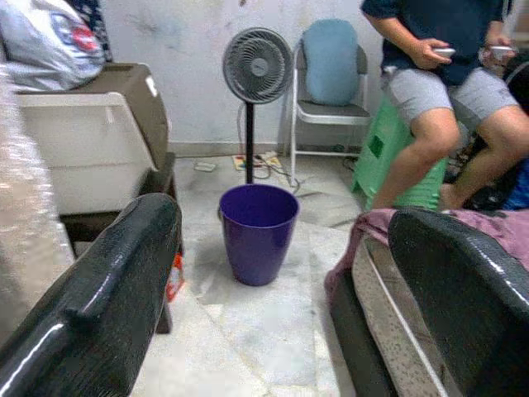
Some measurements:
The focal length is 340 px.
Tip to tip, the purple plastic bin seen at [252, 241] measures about 0.335 metres.
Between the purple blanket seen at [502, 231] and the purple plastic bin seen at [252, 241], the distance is 0.616 metres.
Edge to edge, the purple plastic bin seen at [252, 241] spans 0.212 metres.
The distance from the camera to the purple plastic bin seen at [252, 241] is 0.996 metres.
